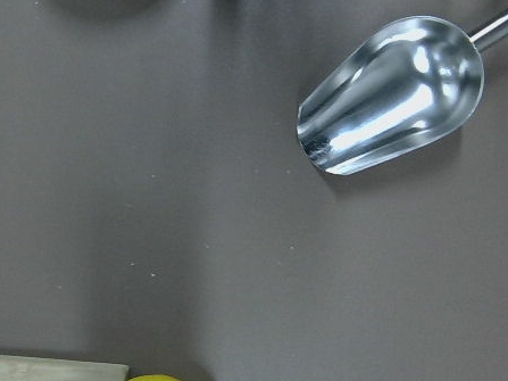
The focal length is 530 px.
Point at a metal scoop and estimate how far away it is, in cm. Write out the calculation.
Pixel: (408, 88)
Opposite edges: (418, 16), (468, 116)
Span in pixels = sqrt((468 - 418)^2 + (116 - 16)^2) = 112 px
Physical span: about 8.8 cm
Depth = focal length * physical span / span in pixels = 530 * 8.8 / 112 = 41.6 cm
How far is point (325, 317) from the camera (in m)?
0.427
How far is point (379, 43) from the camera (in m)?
0.416
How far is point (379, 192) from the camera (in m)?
0.436
